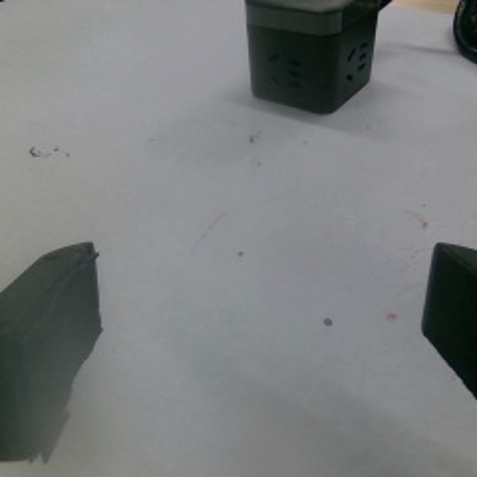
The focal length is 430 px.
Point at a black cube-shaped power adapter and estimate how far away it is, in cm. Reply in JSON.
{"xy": [311, 34], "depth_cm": 22.2}
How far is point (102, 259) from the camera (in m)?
0.187
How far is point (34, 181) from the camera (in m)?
0.236
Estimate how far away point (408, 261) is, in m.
0.165
